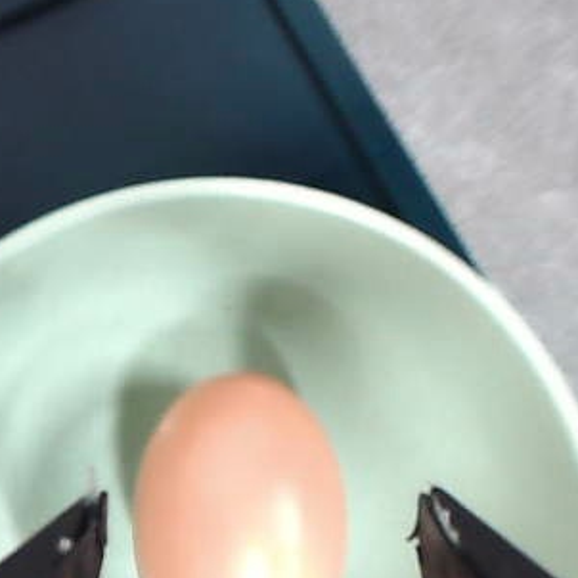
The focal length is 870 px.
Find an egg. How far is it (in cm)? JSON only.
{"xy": [240, 540], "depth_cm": 15.7}
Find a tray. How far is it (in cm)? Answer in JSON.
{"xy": [159, 46], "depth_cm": 22.3}
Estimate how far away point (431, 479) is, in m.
0.190
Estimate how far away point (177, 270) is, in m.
0.181
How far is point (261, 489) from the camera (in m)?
0.159
